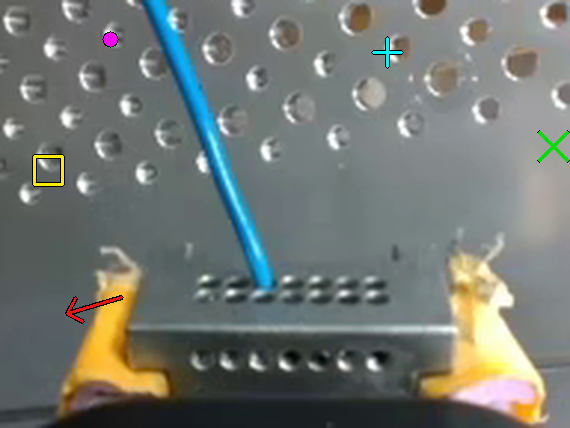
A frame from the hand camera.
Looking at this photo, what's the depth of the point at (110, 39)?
26.0 centimeters.
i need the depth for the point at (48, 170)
27.1 centimeters.
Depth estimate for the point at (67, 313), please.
27.9 centimeters.
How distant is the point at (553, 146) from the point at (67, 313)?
15.4 centimeters.
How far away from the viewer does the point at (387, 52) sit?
23.7 centimeters.
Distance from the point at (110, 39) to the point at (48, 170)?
4.4 centimeters.
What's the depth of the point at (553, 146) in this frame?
22.9 centimeters.
